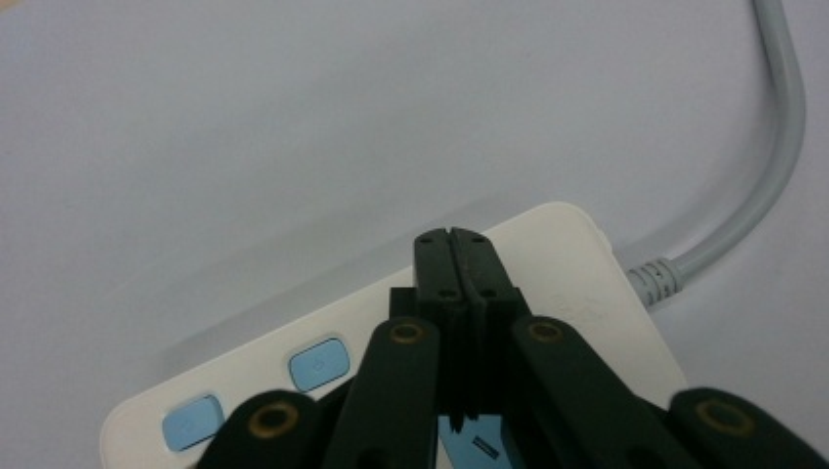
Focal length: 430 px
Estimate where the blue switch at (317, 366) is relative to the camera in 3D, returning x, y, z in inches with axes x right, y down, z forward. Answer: -1.1, 1.5, 5.0
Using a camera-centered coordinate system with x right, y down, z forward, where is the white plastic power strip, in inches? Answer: 1.6, 0.1, 4.9
